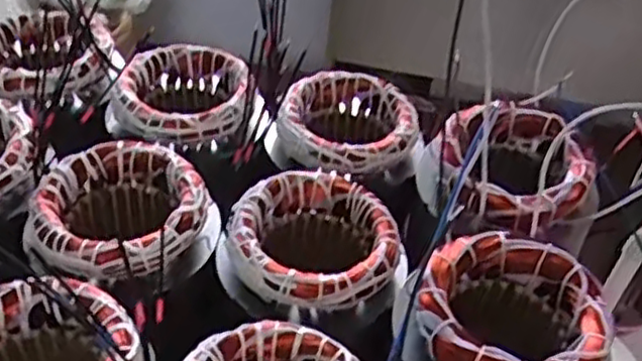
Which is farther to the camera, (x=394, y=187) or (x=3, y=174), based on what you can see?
(x=394, y=187)

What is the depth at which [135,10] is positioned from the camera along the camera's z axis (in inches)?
83.48

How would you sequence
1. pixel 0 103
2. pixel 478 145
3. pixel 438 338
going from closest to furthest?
1. pixel 438 338
2. pixel 478 145
3. pixel 0 103

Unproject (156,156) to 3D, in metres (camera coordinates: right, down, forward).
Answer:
(-0.137, -0.020, 0.596)

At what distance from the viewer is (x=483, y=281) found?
0.56 metres

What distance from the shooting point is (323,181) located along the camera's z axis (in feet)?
1.96

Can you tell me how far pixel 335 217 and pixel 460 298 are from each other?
0.13 meters

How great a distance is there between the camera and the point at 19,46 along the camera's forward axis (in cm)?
73.7

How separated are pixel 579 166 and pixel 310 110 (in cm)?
26.9

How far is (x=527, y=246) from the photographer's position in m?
0.53

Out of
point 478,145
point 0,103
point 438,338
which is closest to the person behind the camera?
point 438,338

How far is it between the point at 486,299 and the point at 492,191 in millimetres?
87

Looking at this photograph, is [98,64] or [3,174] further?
[98,64]

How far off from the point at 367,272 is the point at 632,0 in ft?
5.16

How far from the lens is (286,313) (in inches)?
20.76

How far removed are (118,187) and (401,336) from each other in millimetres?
277

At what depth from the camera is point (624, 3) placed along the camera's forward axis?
1.81 metres

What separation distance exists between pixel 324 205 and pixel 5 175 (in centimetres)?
25.9

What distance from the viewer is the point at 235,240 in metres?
0.54

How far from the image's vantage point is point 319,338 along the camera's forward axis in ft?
1.55

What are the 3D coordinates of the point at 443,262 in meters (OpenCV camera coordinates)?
(0.089, 0.060, 0.515)

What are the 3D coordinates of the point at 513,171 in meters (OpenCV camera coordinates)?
(0.186, -0.008, 0.687)

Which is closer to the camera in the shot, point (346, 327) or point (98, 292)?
point (98, 292)
